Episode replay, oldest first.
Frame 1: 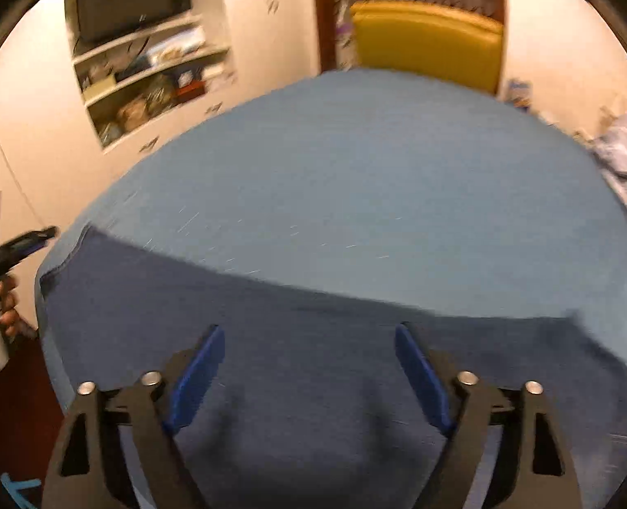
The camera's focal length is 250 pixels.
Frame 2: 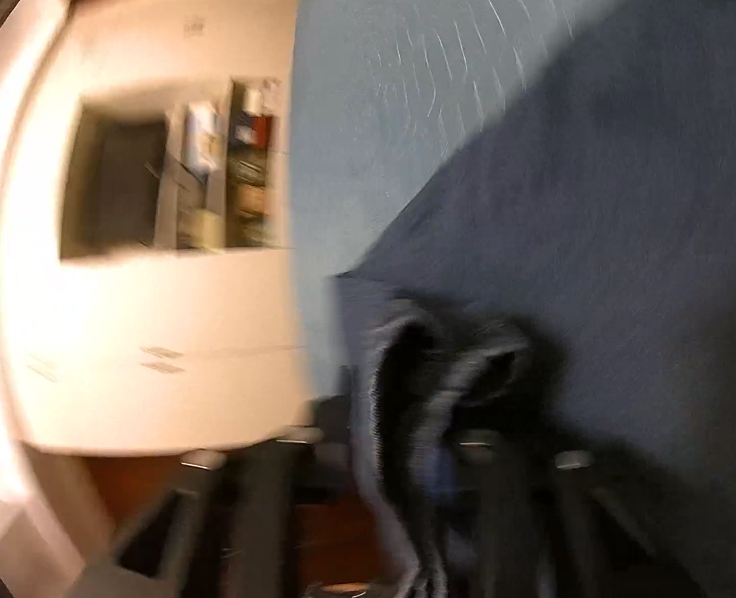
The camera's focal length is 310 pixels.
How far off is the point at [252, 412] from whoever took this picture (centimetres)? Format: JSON {"value_cm": 148.4}
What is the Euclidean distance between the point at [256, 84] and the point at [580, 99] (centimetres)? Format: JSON {"value_cm": 184.3}
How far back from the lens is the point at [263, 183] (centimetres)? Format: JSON {"value_cm": 143.5}
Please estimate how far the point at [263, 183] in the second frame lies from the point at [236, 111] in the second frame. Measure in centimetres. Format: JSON {"value_cm": 46.4}
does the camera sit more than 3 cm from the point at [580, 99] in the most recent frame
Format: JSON {"value": true}
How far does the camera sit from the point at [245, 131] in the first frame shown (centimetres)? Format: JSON {"value_cm": 47.0}
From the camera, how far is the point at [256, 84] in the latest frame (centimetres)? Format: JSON {"value_cm": 137.6}
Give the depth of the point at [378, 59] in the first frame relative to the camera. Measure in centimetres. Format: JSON {"value_cm": 112.4}
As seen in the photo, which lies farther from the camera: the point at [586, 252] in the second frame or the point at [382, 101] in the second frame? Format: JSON {"value": "point at [382, 101] in the second frame"}
